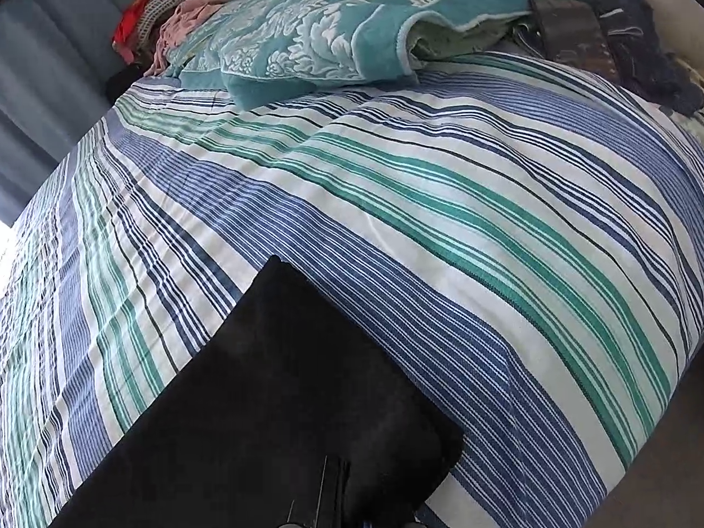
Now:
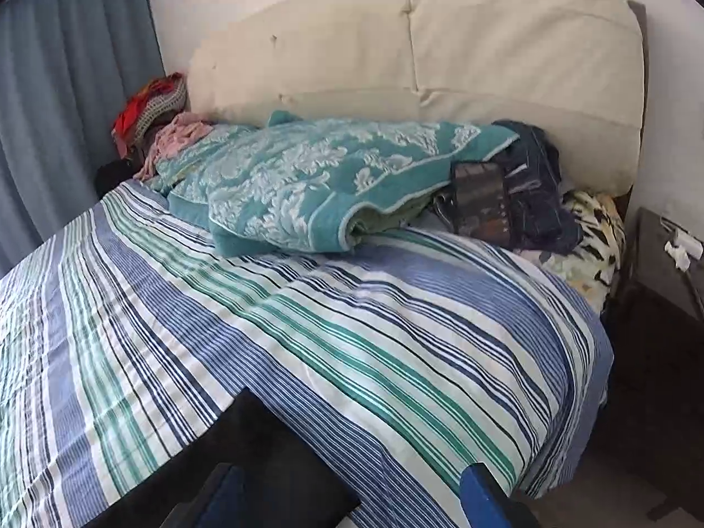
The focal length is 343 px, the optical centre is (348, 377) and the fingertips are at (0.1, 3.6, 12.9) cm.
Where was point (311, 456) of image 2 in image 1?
[384, 362]
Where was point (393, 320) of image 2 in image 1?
[497, 150]
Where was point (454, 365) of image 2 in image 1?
[599, 223]
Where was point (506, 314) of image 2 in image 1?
[650, 164]
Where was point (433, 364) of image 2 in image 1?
[569, 217]
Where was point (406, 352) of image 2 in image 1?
[526, 194]
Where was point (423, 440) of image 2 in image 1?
[569, 339]
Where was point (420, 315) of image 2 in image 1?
[536, 147]
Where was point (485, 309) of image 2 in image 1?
[623, 152]
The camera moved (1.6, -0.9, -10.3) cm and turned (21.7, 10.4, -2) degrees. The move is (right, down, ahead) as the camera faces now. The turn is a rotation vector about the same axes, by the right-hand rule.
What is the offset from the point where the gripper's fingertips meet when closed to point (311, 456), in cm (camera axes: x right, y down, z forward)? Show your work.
Match in image 1: (384, 362)
Lens distortion: small
With the camera's turn undone = (384, 362) rotated by (-21.7, -10.4, 2) degrees = (319, 497)
Shift in y = 497 - 456 = 41 px
Pixels from centre = 497 - 377 = 120 px
Depth = (focal length * move down - pixels from centre * move ahead) / shift = (343 * (-0.9) - 120 * (-10.3)) / 41 = (-308.7 - (-1236)) / 41 = 927.3 / 41 = 22.6 cm
Right of the camera = (x - centre x) * depth / focal length = (311 - 348) * 22.6 / 343 = -2.4 cm
Down from the camera = (y - centre y) * depth / focal length = (456 - 377) * 22.6 / 343 = 5.2 cm
Offset = (right, down, depth) - fingertips = (-2.4, 5.2, 22.6) - (0.1, 3.6, 12.9) = (-2.5, 1.6, 9.7) cm
Is that point where the fingertips would close? no
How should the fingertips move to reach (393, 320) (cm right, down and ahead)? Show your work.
Match in image 1: (497, 150)
Lens distortion: too large to triangulate
Estimated depth ≈ 30.4 cm
Right of the camera = (x - centre x) * depth / focal length = (393 - 348) * 30.4 / 343 = 4.0 cm
Down from the camera = (y - centre y) * depth / focal length = (320 - 377) * 30.4 / 343 = -5.1 cm
Offset = (right, down, depth) - fingertips = (4.0, -5.1, 30.4) - (0.1, 3.6, 12.9) = (3.9, -8.7, 17.5) cm
Is that point where the fingertips would close? no
